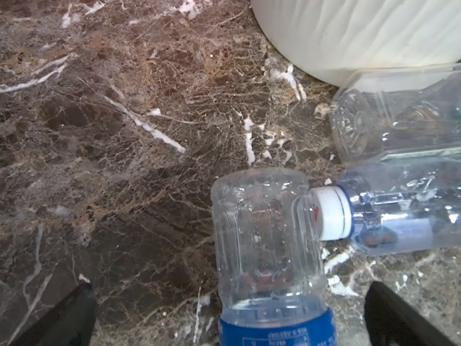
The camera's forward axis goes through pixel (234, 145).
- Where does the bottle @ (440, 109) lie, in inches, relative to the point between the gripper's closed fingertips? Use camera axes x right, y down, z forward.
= (5.5, -2.7, 3.4)
